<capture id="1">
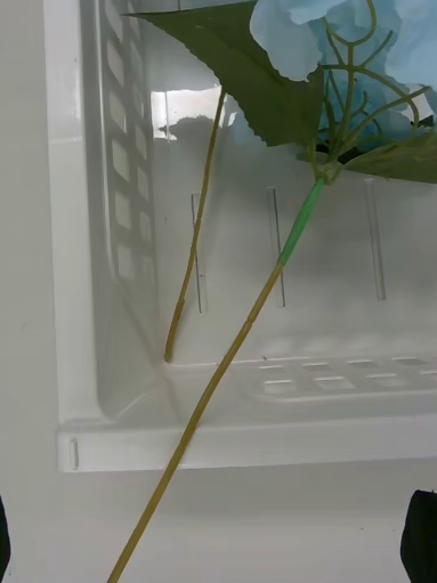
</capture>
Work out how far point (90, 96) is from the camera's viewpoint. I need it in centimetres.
About 19.0 centimetres.
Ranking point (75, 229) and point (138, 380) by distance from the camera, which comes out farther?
Point (138, 380).
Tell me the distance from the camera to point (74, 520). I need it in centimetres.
About 27.5 centimetres.
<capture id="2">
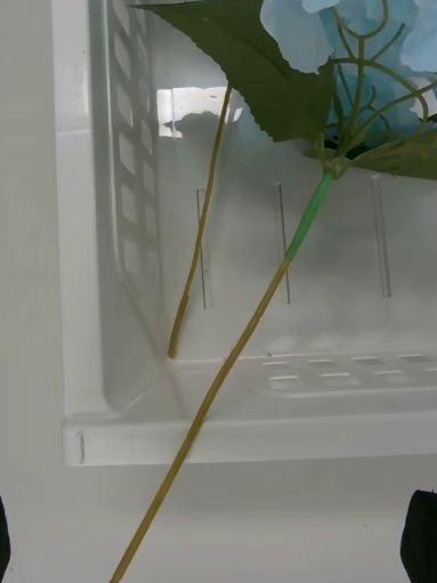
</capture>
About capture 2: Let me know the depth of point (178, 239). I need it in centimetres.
About 27.5 centimetres.
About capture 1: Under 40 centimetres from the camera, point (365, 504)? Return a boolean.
True
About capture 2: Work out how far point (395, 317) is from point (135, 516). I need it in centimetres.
About 19.8 centimetres.
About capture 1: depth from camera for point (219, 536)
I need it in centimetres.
About 27.3 centimetres.
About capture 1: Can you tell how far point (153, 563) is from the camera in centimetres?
About 27.3 centimetres.
